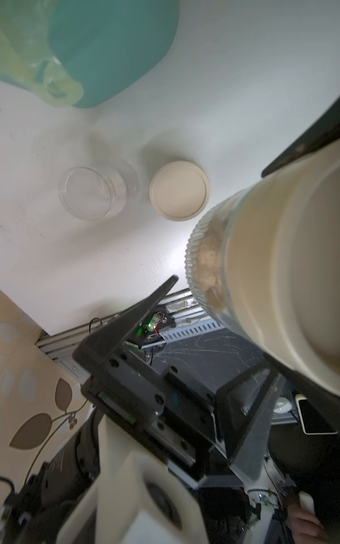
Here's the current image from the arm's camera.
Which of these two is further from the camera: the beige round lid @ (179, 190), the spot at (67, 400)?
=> spot at (67, 400)
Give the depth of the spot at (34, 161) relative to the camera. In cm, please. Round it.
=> 33
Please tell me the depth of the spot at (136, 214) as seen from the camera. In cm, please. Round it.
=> 36
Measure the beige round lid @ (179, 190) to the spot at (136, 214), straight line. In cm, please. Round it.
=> 12
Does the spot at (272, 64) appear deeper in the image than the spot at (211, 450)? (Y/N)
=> Y
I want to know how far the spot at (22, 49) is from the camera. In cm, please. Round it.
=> 9
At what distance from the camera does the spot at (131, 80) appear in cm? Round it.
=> 26
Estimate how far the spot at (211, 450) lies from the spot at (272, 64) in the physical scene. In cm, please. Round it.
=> 42
